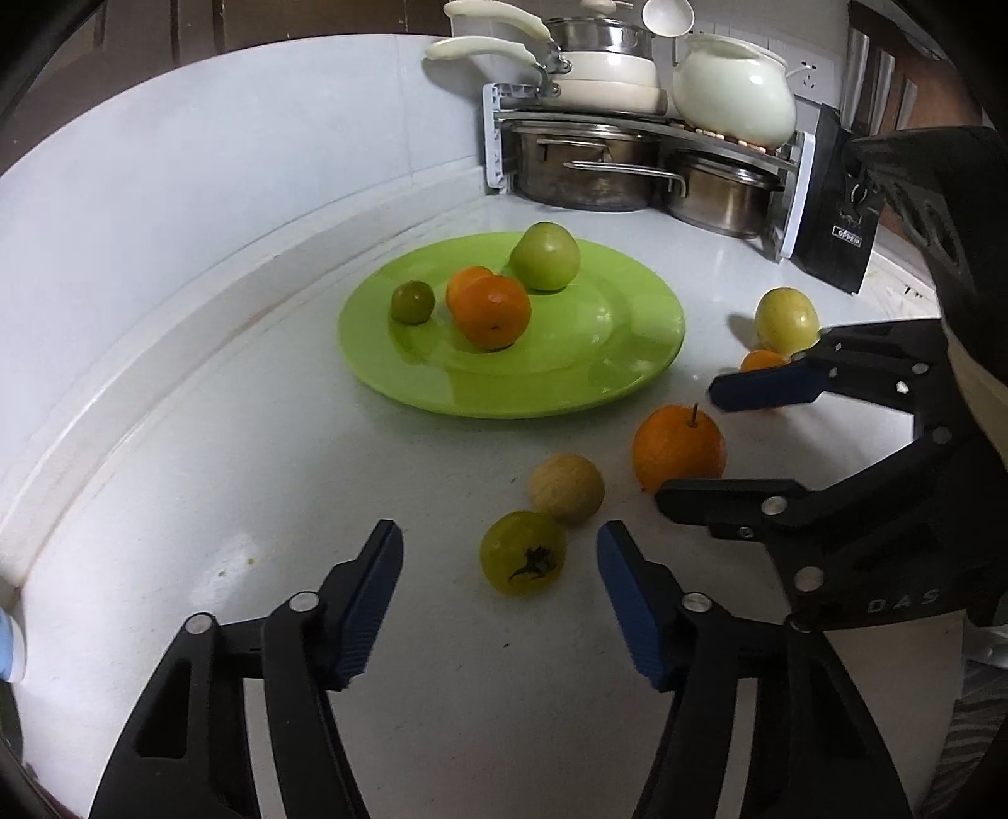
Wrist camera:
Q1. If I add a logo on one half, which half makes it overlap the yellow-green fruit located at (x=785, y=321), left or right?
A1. Right

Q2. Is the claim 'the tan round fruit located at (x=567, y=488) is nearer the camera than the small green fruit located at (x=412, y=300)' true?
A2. Yes

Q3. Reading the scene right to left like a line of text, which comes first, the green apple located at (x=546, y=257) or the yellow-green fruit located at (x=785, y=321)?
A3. The yellow-green fruit

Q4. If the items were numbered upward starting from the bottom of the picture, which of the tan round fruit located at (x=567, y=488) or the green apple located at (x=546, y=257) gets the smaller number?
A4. The tan round fruit

